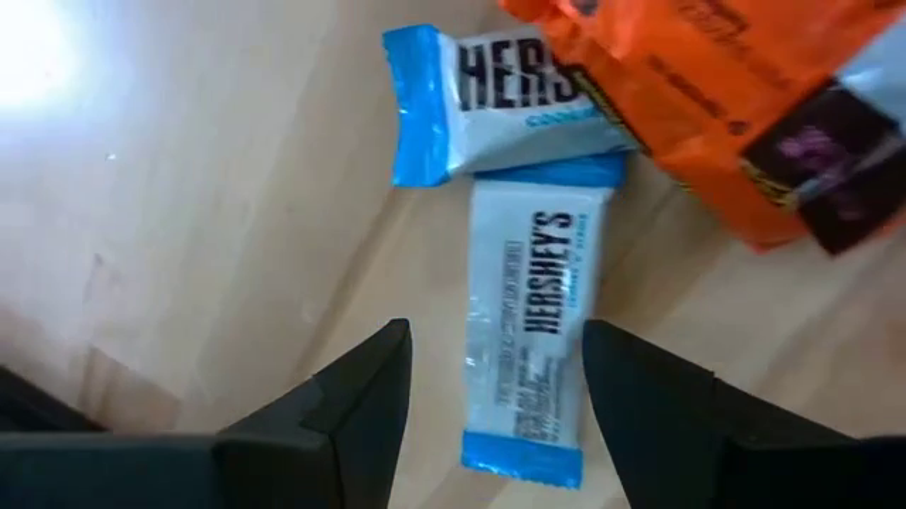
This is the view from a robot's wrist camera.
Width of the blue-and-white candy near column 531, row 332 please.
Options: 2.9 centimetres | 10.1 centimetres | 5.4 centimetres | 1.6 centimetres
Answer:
2.9 centimetres
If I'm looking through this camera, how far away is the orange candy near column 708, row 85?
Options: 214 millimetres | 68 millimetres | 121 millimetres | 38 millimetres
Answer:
68 millimetres
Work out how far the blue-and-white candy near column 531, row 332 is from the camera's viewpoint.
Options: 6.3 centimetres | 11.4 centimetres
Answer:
11.4 centimetres
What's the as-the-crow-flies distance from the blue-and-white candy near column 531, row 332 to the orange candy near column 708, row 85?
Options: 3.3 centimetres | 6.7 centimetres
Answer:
6.7 centimetres
